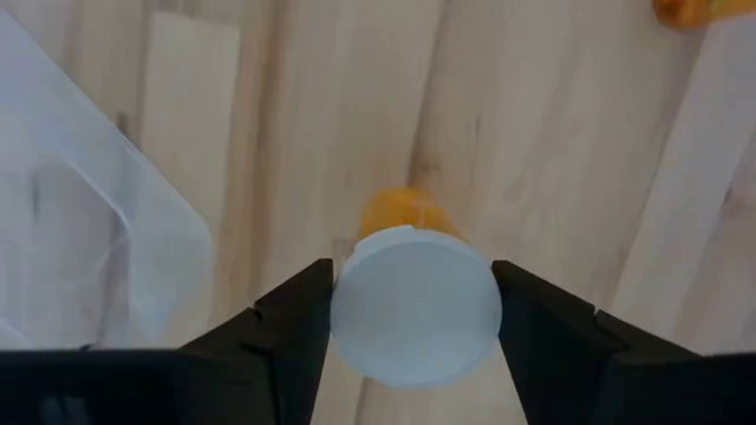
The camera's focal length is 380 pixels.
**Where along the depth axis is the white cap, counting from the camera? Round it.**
Along the camera's viewing axis, the white cap is 0.09 metres out.

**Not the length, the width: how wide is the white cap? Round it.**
Edge to edge, the white cap spans 0.04 metres.

